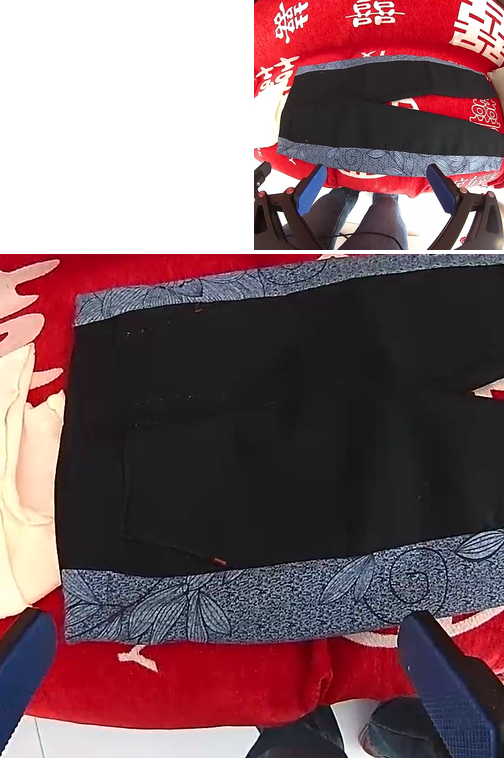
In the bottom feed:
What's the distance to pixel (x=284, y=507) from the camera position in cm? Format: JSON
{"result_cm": 31.4}
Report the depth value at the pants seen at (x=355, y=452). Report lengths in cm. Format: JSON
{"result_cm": 31.3}
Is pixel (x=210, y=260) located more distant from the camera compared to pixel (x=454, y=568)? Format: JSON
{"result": true}
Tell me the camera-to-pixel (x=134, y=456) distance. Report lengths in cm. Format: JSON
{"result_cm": 32.6}
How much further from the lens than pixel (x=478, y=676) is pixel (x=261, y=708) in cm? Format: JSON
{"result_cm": 25.8}
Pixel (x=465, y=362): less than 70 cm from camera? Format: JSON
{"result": true}
